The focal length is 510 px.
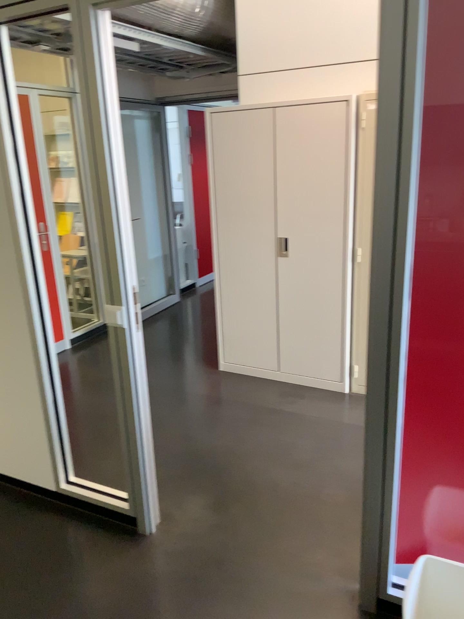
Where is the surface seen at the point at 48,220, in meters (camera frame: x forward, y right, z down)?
(4.26, -1.52, -0.69)

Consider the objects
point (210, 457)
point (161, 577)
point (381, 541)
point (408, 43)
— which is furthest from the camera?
point (210, 457)

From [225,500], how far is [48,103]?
3378 millimetres

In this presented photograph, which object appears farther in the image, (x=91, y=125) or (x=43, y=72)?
(x=43, y=72)

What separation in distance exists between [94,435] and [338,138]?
229cm

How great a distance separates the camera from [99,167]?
1.83 metres

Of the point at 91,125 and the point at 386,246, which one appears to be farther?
the point at 91,125

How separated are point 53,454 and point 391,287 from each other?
1796 millimetres

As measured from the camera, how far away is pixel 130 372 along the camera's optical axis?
6.88 feet

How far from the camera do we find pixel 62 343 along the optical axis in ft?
14.3

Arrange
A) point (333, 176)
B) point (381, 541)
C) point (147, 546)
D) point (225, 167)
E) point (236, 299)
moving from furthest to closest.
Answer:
point (236, 299) > point (225, 167) > point (333, 176) > point (147, 546) > point (381, 541)

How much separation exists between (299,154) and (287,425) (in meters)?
1.68

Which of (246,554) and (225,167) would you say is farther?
(225,167)

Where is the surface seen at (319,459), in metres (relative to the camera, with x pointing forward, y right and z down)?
(2.74, 0.47, 0.84)

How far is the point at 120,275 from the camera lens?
196 centimetres

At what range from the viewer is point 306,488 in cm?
251

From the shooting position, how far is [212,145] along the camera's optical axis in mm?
3504

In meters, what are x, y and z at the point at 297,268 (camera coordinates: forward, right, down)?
(3.43, 0.44, -0.23)

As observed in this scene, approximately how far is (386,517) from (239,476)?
1.03 m

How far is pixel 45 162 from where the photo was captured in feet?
13.6

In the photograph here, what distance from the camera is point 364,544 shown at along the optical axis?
1.78 meters

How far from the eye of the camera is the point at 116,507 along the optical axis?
2.37 metres

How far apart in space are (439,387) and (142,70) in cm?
386
